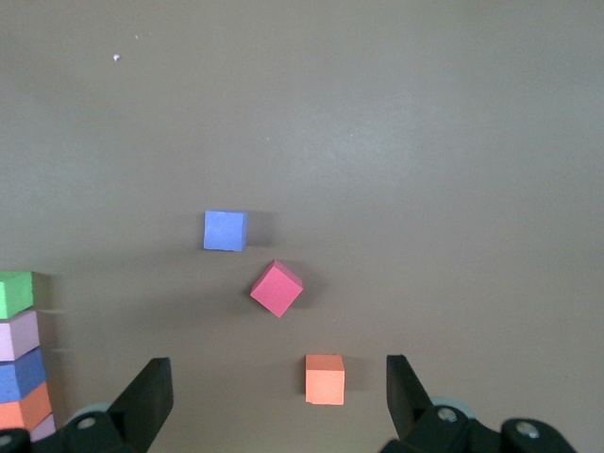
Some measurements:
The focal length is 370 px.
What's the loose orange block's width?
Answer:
6.4 cm
